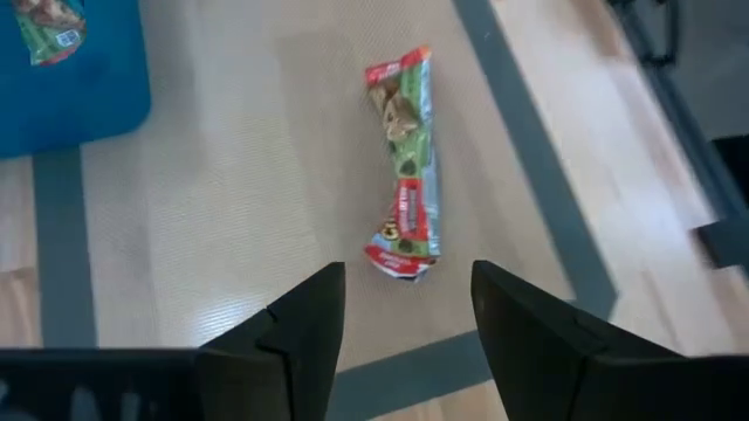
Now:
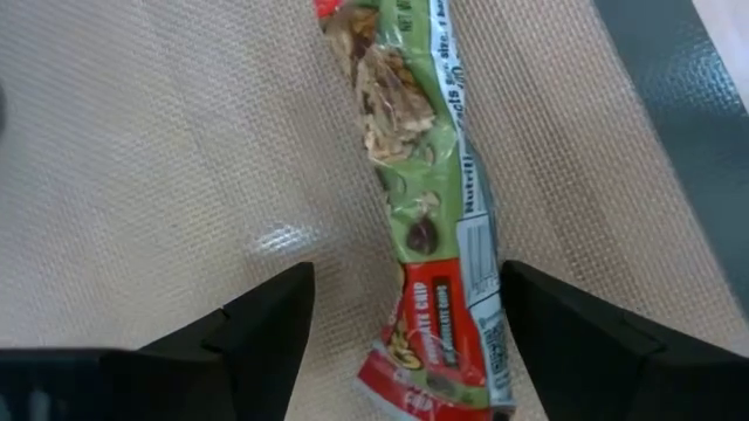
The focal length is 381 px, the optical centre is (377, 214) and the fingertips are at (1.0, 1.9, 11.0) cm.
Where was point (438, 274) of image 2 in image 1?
[412, 184]
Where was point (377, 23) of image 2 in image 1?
[398, 87]
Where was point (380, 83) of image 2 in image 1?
[397, 110]
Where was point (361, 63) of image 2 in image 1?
[389, 101]
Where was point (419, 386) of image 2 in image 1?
[394, 251]
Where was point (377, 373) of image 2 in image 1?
[374, 252]
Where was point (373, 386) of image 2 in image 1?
[373, 257]
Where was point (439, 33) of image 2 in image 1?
[423, 94]
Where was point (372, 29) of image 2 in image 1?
[396, 89]
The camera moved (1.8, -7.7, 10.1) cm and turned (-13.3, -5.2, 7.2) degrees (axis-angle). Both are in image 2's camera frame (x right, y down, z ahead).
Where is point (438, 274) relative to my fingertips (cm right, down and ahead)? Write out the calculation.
Match in image 1: (412, 184)
Lens distortion: small
Corrected for the turn = (412, 184) rotated by (13.3, 5.2, -7.2) degrees = (440, 84)
Disparity in y = 84 - 274 = -190 px
Pixels from centre = 84 - 214 = -130 px
Depth = (focal length · move down - pixels from centre · move ahead) / disparity = (381 · (-7.7) - (-130) · 10.1) / (-190) = (-2933.7 - (-1313)) / (-190) = -1620.7 / (-190) = 8.5 cm
Right of the camera = (x - centre x) · depth / focal length = (438 - 377) · 8.5 / 381 = 1.4 cm
Down from the camera = (y - centre y) · depth / focal length = (274 - 214) · 8.5 / 381 = 1.3 cm
Offset = (right, down, depth) - fingertips = (1.4, 1.3, 8.5) - (1.0, 1.9, 11.0) = (0.4, -0.6, -2.5) cm
Between the fingers? maybe
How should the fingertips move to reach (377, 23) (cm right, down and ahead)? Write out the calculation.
Match in image 1: (398, 87)
Lens distortion: small
Corrected for the turn = (398, 87) rotated by (13.3, 5.2, -7.2) degrees = (413, -27)
Disparity in y = -27 - 23 = -50 px
Pixels from centre = -27 - 214 = -241 px
Depth = (focal length · move down - pixels from centre · move ahead) / disparity = (381 · (-7.7) - (-241) · 10.1) / (-50) = (-2933.7 - (-2434.1)) / (-50) = -499.6 / (-50) = 10.0 cm
Right of the camera = (x - centre x) · depth / focal length = (377 - 377) · 10.0 / 381 = 0.0 cm
Down from the camera = (y - centre y) · depth / focal length = (23 - 214) · 10.0 / 381 = -5.0 cm
Offset = (right, down, depth) - fingertips = (0.0, -5.0, 10.0) - (1.0, 1.9, 11.0) = (-1.0, -6.9, -1.0) cm
Between the fingers? no
